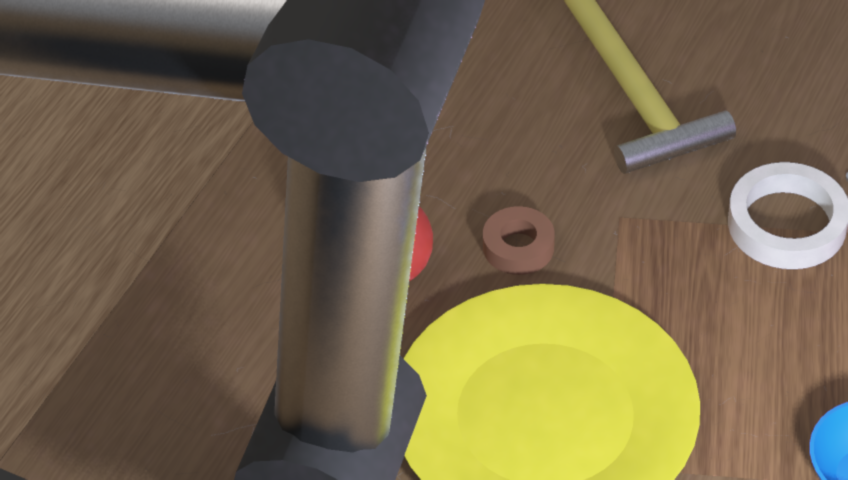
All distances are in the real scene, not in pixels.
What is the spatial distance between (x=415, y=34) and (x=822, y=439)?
0.687 m

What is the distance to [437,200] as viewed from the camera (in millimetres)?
1905

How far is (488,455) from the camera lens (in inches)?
67.59

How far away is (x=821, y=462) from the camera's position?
1688 mm

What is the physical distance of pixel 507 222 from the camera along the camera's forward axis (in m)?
1.861

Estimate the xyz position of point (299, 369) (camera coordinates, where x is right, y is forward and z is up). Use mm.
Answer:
(-82, 1402, -86)

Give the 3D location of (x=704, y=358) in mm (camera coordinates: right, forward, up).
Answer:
(235, 1780, -99)

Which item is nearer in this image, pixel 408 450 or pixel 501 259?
pixel 408 450

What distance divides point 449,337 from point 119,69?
615mm

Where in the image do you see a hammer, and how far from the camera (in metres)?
(647, 100), 1.946 metres

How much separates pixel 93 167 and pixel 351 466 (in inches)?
64.96

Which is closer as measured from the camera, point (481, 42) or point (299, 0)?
point (299, 0)

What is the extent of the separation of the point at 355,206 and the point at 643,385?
56.3cm

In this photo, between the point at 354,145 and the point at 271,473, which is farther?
the point at 271,473

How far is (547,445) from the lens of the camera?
1.722 m

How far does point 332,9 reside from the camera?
3.760ft

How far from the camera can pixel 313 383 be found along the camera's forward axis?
140.4cm

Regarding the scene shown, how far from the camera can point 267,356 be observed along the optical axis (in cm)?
179.4
